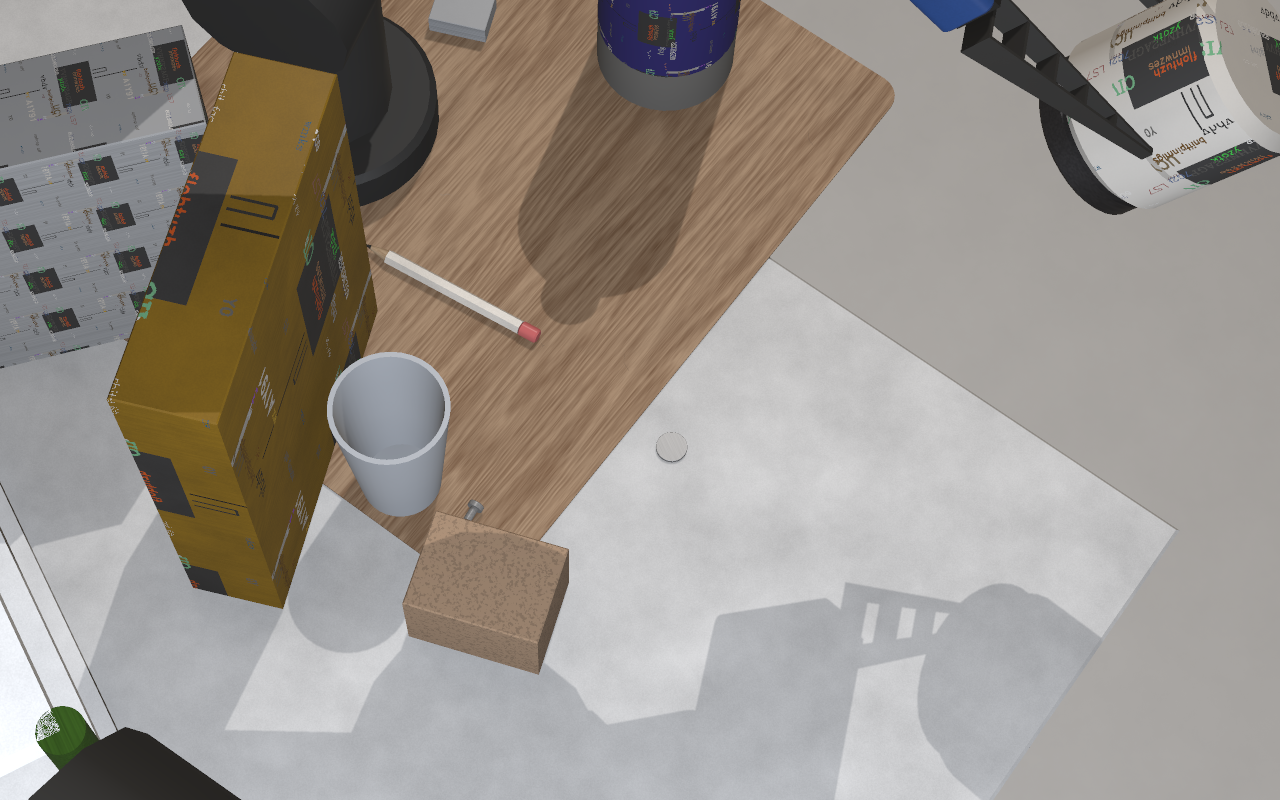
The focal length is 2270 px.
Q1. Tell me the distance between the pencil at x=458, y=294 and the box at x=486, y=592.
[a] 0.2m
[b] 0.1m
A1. [a]

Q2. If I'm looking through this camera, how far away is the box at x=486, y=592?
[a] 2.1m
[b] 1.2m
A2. [b]

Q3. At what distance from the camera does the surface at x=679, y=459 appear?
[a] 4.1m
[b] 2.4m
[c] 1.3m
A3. [c]

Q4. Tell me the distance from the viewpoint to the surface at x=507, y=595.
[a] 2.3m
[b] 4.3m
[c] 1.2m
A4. [c]

